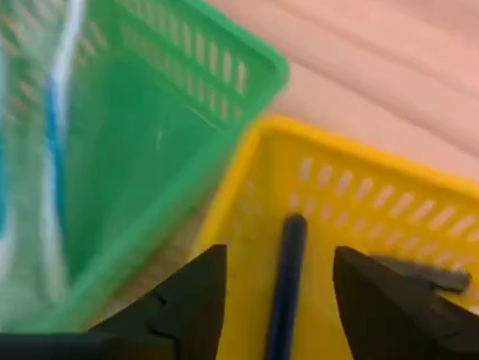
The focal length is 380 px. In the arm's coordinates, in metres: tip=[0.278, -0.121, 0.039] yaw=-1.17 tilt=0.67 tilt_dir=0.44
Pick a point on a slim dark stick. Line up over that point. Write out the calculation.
Slim dark stick: at (284, 297)
Going straight down, the gripper lands at: (282, 272)
Gap right in the image ≈ 0.001 m
Gap up in the image ≈ -0.009 m
Image right, in the arm's axes = (cos(yaw), sin(yaw)) = (cos(-1.17), sin(-1.17)) = (0.390, -0.921)
Image up, in the arm's axes = (-sin(yaw), cos(yaw)) = (0.921, 0.390)
Move = gap right · image right + gap up · image up = 0.001 · (0.390, -0.921) + (-0.009) · (0.921, 0.390) = (-0.008, -0.004) m
Goal = tip + move = (0.278, -0.121) + (-0.008, -0.004) = (0.270, -0.125) m
Distance to move = √((-0.008)² + (-0.004)²) = 0.009 m
Already lined up (within 0.02 m)? 0.009 < 0.02, so yes
